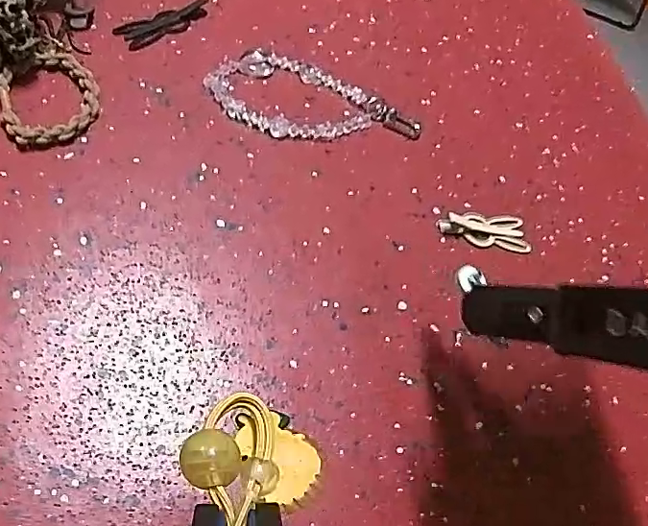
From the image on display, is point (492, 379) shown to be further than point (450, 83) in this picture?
No

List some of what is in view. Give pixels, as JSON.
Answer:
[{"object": "yellow hair tie", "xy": [232, 470]}, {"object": "silver earring", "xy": [468, 278]}]

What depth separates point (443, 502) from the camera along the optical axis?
216 millimetres

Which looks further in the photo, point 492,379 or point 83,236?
point 492,379

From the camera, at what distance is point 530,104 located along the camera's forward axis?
369 mm

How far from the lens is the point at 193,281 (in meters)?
0.226

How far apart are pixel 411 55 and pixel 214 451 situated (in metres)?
0.299

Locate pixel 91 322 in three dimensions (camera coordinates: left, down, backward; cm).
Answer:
(8.5, 2.0, -20.4)

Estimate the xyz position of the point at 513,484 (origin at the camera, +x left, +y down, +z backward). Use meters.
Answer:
(-0.084, 0.090, -0.231)

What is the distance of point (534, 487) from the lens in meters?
0.234

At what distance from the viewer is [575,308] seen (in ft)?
0.438

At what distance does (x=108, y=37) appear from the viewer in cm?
27.9

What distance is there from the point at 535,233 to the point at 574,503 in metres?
0.141

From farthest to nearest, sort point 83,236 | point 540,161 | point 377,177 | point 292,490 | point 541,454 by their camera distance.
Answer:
point 540,161
point 377,177
point 541,454
point 83,236
point 292,490

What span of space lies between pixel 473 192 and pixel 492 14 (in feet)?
0.653

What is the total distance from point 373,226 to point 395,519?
129 mm

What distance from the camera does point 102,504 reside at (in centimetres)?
17.4

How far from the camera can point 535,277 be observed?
29.1 cm
